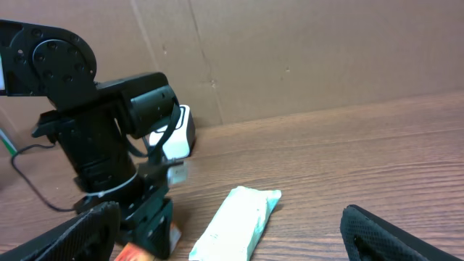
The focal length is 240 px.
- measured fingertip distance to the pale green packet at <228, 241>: 21.4 cm
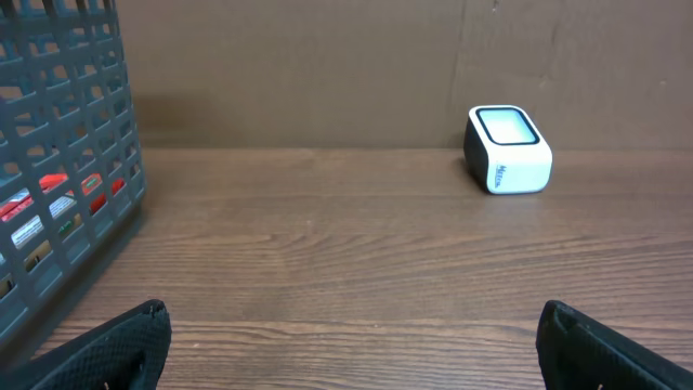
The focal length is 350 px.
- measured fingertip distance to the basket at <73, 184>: 31.3 cm
